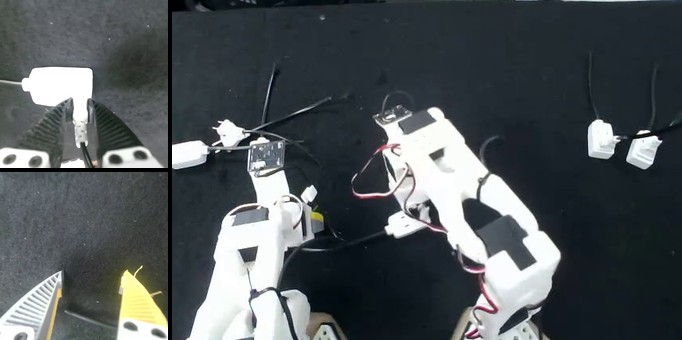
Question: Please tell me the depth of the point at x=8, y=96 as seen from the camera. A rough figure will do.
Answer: 152 mm

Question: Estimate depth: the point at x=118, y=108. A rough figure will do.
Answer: 154 mm

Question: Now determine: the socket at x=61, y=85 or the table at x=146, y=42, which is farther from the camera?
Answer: the socket

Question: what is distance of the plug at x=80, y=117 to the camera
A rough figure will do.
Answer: 120 mm

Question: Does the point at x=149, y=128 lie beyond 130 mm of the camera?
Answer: yes

